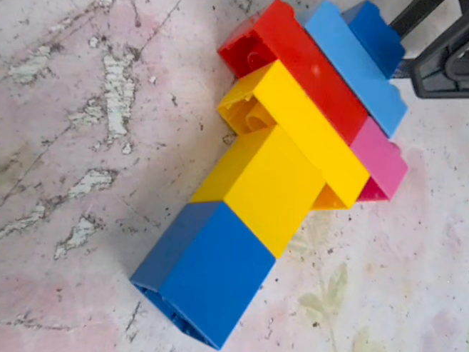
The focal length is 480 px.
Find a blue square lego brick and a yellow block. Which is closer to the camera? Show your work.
Blue square lego brick: pixel (328, 28), depth ≈ 20.8 cm
Yellow block: pixel (266, 180), depth ≈ 18.7 cm
Comparison: 18.7 < 20.8
Closer to the camera: yellow block
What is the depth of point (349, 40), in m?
0.213
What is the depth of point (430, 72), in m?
0.201
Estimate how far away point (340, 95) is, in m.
0.207
